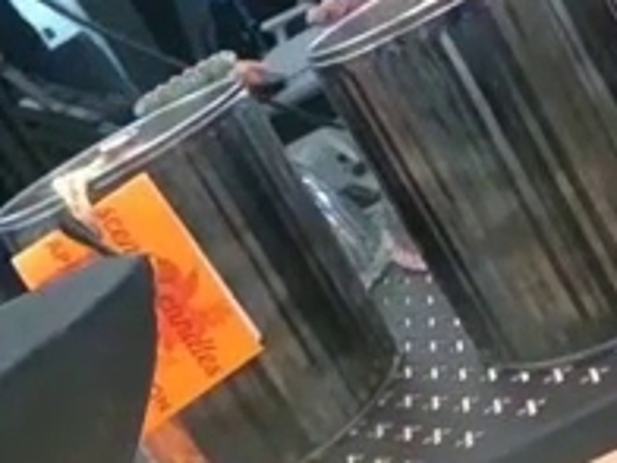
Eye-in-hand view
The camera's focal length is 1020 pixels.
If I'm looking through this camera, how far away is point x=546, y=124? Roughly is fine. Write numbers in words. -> twenty-one centimetres
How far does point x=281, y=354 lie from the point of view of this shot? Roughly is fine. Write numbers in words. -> twenty-five centimetres
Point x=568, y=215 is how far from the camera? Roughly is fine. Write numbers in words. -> twenty-two centimetres
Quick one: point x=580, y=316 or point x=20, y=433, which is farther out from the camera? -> point x=580, y=316
